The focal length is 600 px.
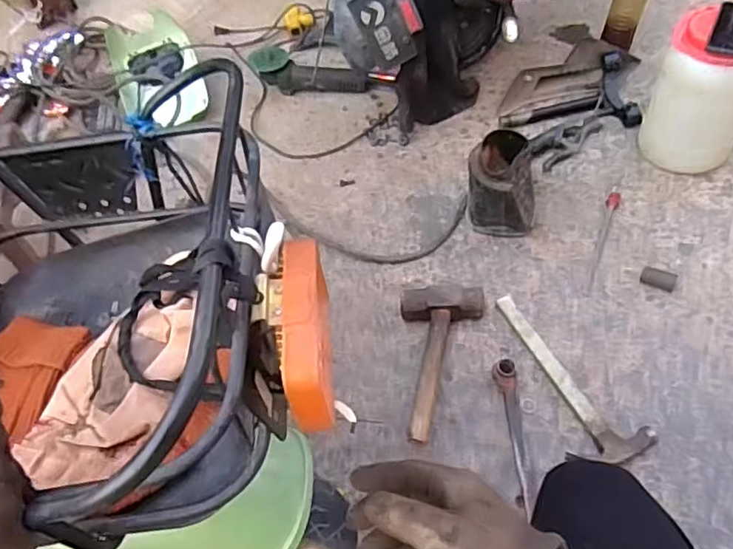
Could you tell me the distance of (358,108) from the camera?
145.5 cm

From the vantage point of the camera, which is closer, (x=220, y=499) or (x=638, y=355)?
(x=220, y=499)

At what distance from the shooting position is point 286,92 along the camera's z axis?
60.15 inches

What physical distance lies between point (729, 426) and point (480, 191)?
20.70 inches

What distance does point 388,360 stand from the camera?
1005 millimetres

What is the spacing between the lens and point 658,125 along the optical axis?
1177mm

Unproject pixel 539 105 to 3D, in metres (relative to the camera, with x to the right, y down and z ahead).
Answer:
(0.399, -0.390, 1.371)

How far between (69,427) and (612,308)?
0.876m

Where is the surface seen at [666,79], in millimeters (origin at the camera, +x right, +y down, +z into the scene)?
(569, -370, 1128)

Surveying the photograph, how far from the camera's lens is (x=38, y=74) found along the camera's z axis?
163.7 cm

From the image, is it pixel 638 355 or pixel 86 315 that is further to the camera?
pixel 638 355

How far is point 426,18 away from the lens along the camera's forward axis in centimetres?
121.2

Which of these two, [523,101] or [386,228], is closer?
[386,228]

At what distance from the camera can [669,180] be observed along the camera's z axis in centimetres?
119.1

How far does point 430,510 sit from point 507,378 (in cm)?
56.6

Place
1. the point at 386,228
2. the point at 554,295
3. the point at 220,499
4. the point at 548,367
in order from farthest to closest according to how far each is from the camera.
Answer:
the point at 386,228
the point at 554,295
the point at 548,367
the point at 220,499

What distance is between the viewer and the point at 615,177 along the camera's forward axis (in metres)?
1.209

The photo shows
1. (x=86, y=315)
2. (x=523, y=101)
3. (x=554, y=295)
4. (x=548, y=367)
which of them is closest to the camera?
(x=86, y=315)

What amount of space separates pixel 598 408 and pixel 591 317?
167 millimetres

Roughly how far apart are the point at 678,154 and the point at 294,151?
82.0cm

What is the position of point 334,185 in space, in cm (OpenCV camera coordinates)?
(-6.9, -19.4, 129.8)

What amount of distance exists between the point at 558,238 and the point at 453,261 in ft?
0.667

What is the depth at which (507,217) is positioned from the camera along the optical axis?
3.610 feet
